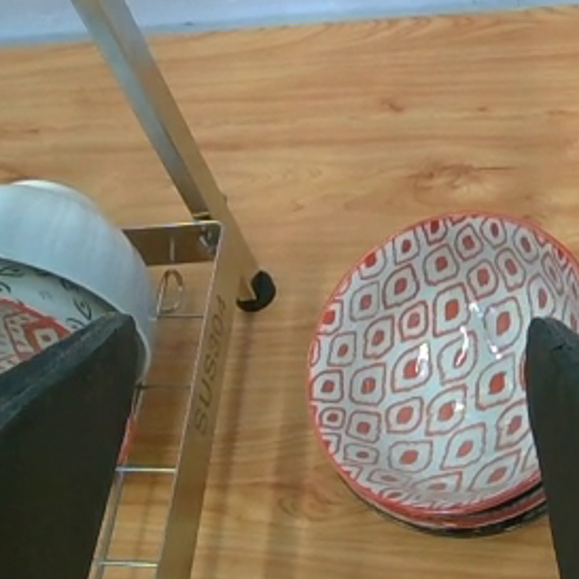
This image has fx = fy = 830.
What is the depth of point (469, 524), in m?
0.285
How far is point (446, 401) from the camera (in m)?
0.349
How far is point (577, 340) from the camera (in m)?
0.131
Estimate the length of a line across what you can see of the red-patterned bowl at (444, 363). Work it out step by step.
Real span ≈ 11.8 cm
Edge pixels: (392, 516), (507, 219)
Apparent span = √((507 − 392)² + (516 − 219)²) = 318 px
